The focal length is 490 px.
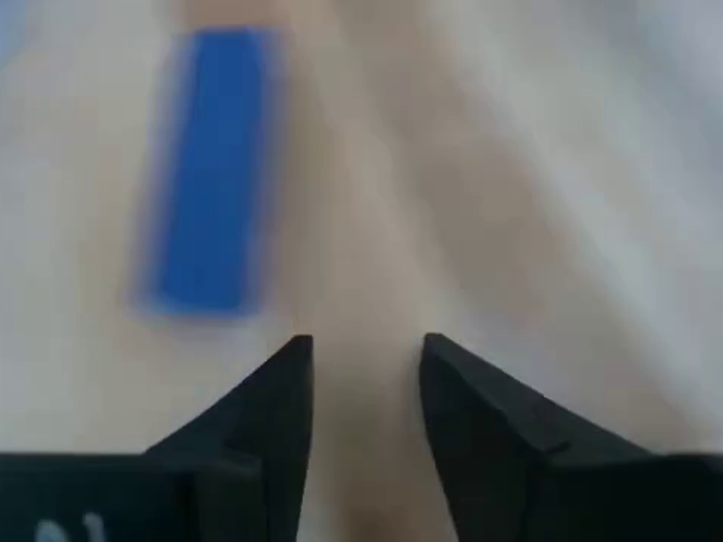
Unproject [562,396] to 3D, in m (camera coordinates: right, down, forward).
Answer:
(0.041, 0.026, 0.104)

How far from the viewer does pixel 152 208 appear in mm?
120

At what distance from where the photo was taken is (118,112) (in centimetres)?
12.9

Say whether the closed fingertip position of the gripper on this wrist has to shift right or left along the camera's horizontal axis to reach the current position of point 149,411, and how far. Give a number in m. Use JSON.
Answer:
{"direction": "left", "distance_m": 0.048}

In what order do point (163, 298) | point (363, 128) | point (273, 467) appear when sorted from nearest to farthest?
1. point (273, 467)
2. point (163, 298)
3. point (363, 128)

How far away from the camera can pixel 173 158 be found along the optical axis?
0.350ft

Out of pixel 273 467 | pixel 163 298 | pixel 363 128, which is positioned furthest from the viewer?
pixel 363 128

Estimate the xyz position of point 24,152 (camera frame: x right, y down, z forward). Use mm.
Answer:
(-93, -33, 126)

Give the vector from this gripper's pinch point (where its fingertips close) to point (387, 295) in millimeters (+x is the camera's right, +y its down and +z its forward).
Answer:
(5, -14, 2)

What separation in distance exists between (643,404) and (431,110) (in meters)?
0.08

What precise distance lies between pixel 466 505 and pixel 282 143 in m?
0.09

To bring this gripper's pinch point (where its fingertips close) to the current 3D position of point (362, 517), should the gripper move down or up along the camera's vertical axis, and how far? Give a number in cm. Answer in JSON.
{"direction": "down", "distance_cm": 3.0}

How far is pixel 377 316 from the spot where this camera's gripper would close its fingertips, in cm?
0.9

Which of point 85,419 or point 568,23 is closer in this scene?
point 85,419

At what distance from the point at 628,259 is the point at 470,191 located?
0.04 m

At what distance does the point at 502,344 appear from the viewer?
108 mm

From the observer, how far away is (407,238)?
116 millimetres

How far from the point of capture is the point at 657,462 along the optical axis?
0.04m

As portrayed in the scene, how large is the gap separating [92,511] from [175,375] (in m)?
0.08

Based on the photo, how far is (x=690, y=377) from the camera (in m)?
0.10

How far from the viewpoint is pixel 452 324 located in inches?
4.31

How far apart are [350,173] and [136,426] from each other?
0.08 m

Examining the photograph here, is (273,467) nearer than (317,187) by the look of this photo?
Yes

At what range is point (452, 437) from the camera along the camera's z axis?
86 millimetres

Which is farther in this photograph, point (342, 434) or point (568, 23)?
point (568, 23)

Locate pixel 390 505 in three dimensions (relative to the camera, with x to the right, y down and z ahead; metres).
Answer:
(0.006, 0.047, 0.098)

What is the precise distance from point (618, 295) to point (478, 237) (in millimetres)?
32
